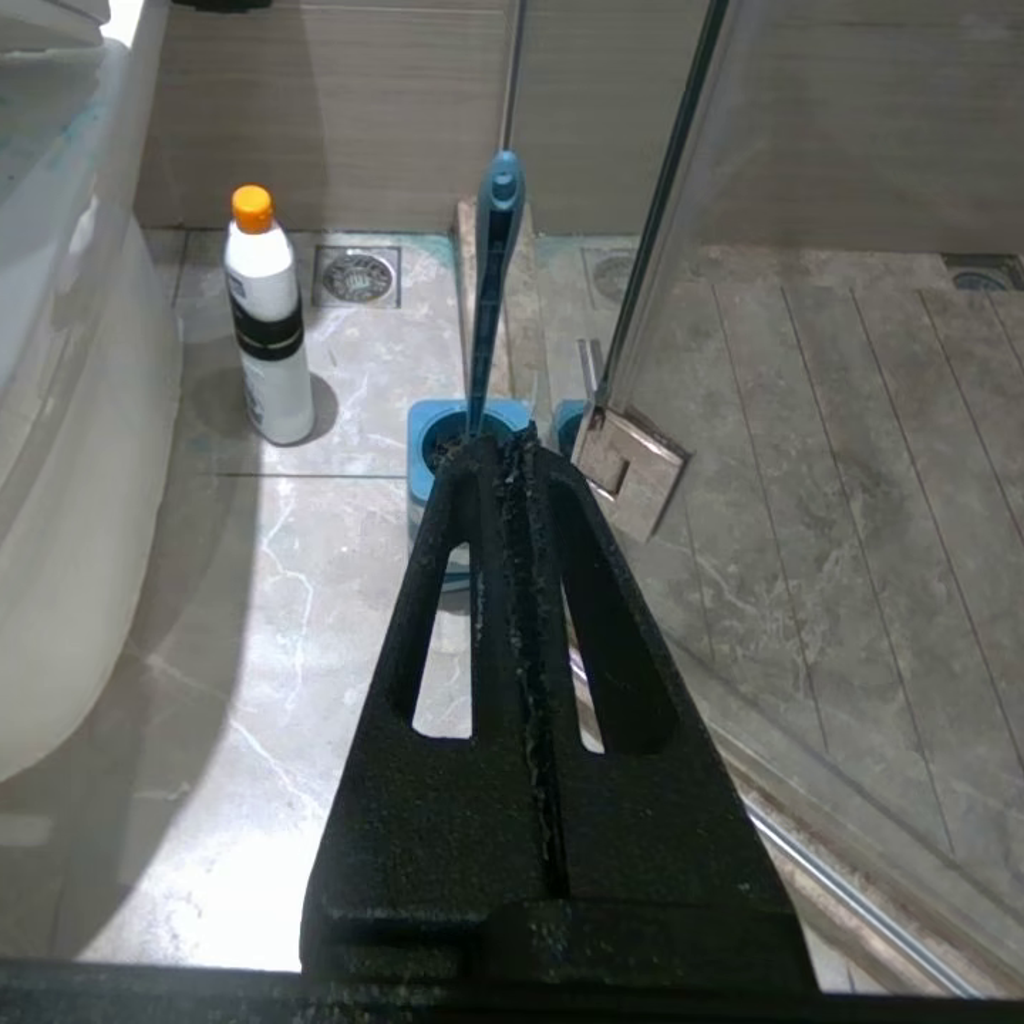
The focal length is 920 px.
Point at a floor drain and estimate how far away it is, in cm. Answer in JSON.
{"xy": [359, 275], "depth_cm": 108.9}
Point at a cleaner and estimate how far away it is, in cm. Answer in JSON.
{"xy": [258, 253], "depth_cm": 75.6}
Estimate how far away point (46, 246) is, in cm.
51.9
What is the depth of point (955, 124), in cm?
32.7
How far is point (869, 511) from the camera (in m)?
0.47
